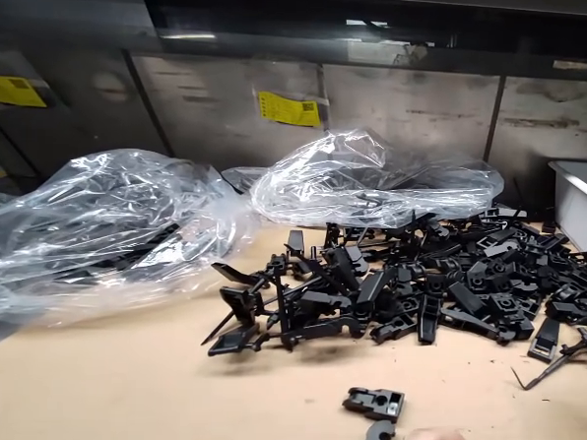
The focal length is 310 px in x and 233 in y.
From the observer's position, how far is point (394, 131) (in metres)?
0.49

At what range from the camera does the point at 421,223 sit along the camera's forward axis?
0.37 meters

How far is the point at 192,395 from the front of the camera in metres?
0.26

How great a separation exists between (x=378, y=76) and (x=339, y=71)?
64 millimetres

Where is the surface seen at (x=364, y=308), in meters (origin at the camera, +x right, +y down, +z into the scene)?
(0.062, 0.108, 0.286)

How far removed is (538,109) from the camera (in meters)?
0.39

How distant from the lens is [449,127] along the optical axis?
0.45m

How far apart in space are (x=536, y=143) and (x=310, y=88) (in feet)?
1.41

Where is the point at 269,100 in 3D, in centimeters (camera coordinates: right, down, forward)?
(-2.7, -23.1, 51.8)

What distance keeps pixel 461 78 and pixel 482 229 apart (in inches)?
11.57

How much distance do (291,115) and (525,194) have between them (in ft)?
1.54

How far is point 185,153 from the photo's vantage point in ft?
2.21

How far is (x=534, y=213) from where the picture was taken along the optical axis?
50.7cm

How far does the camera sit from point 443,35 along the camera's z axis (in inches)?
26.93

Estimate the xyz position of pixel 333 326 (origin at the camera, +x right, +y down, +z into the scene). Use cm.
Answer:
(2.9, 10.7, 24.2)

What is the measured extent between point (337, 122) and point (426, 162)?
6.79 inches

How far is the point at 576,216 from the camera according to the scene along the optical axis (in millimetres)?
329
